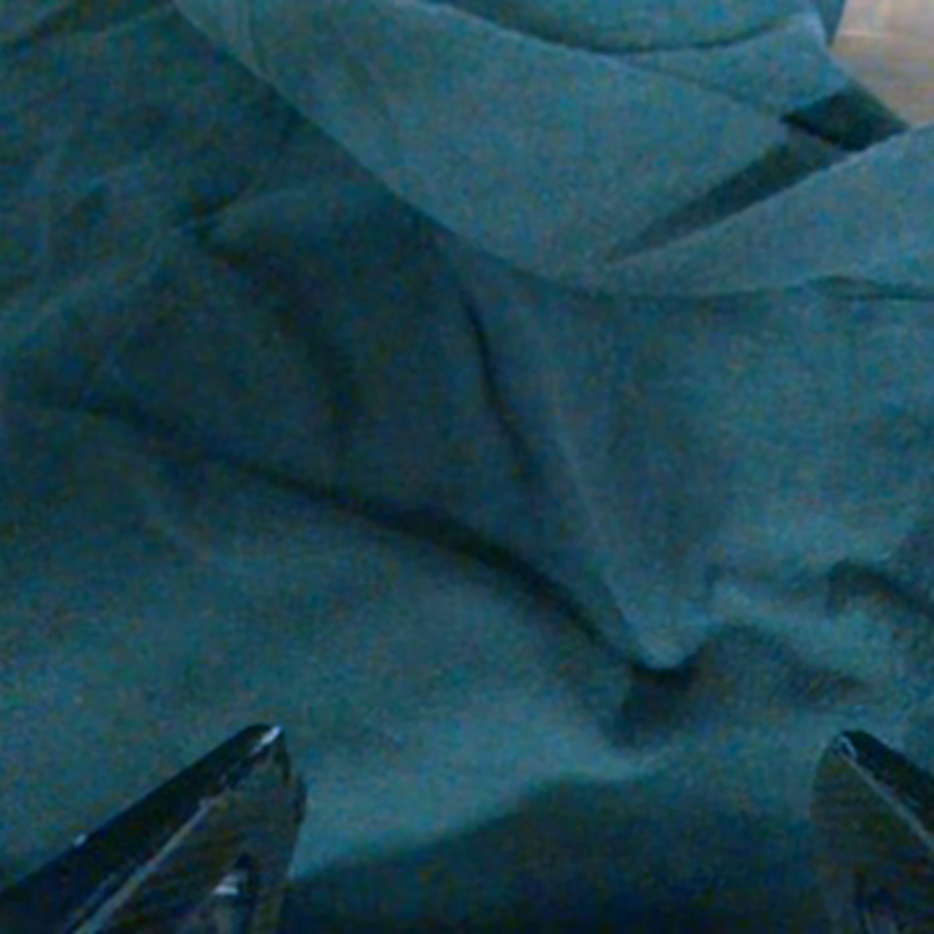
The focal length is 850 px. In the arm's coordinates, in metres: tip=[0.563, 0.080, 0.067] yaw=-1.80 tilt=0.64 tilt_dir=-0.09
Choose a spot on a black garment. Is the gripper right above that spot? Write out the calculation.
Black garment: pixel (504, 403)
Going straight down, the gripper lands at: (588, 722)
Gap right in the image: about -0.018 m
Gap up in the image: about 0.063 m
Image right, in the arm's axes = (cos(yaw), sin(yaw)) = (cos(-1.80), sin(-1.80)) = (-0.227, -0.974)
Image up, in the arm's axes = (-sin(yaw), cos(yaw)) = (0.974, -0.227)
Move = gap right * image right + gap up * image up = -0.018 * (-0.227, -0.974) + 0.063 * (0.974, -0.227) = (0.065, 0.003) m
New position = tip + move = (0.563, 0.080) + (0.065, 0.003) = (0.628, 0.083) m
Length of the move = sqrt(0.065^2 + 0.003^2) = 0.065 m
Lined up (within 0.02 m)? 0.065 >= 0.02, so no
